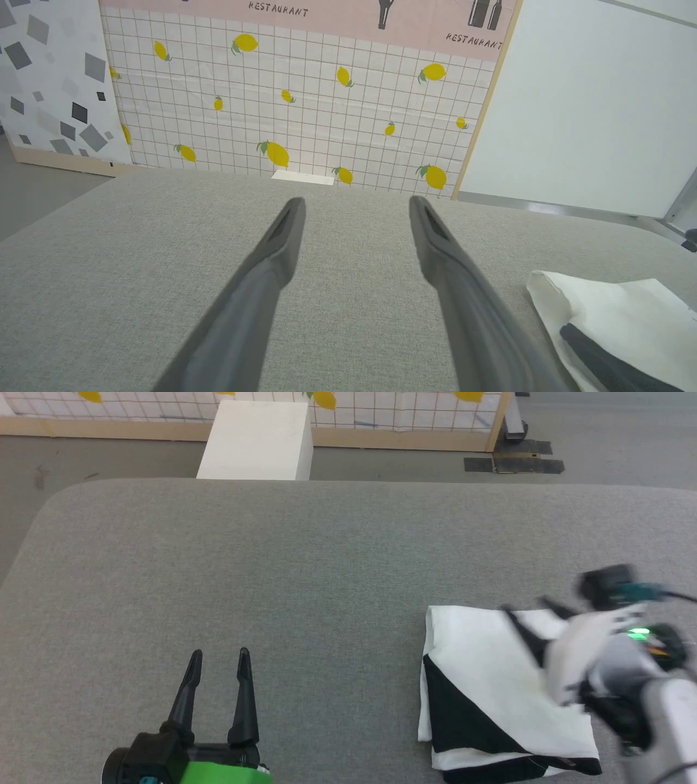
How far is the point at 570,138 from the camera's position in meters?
1.074

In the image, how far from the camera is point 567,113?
103.2 cm

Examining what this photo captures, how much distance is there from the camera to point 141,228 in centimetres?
32.8

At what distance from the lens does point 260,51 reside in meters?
0.836

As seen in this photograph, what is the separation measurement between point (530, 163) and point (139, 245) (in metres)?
1.332

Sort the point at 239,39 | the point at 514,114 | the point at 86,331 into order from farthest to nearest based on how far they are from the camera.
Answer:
1. the point at 514,114
2. the point at 239,39
3. the point at 86,331

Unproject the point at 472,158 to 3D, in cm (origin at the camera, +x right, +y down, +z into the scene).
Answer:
(53.9, -11.8, 113.1)

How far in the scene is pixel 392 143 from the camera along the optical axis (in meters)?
0.954

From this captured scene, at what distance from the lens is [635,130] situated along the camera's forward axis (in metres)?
1.050

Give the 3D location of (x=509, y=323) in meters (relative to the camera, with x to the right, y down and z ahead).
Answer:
(0.042, 0.035, 0.067)

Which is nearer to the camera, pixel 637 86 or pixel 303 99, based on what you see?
pixel 303 99

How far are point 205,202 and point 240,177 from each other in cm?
10.1

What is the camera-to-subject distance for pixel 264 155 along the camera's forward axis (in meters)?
1.002

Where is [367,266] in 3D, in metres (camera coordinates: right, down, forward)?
(0.025, 0.092, 0.307)

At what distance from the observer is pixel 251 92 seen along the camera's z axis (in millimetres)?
896

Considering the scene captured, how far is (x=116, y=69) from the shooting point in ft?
2.872

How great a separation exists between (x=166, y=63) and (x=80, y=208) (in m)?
0.702

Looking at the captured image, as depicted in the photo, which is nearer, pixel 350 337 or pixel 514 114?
pixel 350 337

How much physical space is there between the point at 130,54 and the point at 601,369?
126.0 centimetres

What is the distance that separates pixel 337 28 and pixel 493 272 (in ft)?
2.546

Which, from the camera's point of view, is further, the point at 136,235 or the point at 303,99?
the point at 303,99

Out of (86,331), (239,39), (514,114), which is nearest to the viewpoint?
(86,331)

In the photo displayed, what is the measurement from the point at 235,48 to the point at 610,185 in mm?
1636
